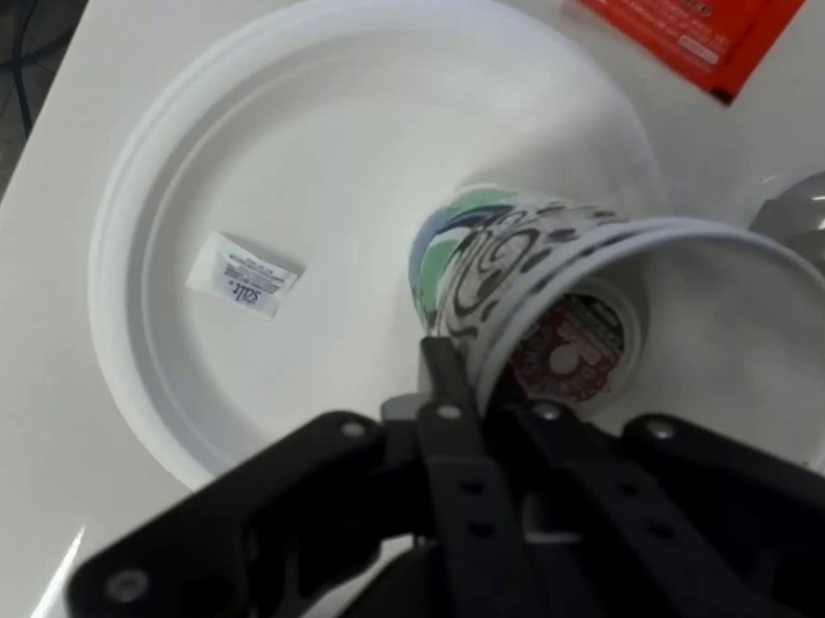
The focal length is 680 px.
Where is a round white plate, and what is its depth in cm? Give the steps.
Pixel: (391, 94)
Opposite edges: (102, 368), (565, 39)
Size in the image = √((565 − 102)² + (368 − 39)²) = 568 px
Real size ≈ 21.1 cm
Distance = focal length × real size / size in the image = 680 × 21.1 / 568 = 25.3 cm
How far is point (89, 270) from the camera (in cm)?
26.4
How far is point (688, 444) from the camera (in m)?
0.12
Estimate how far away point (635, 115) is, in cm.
25.3
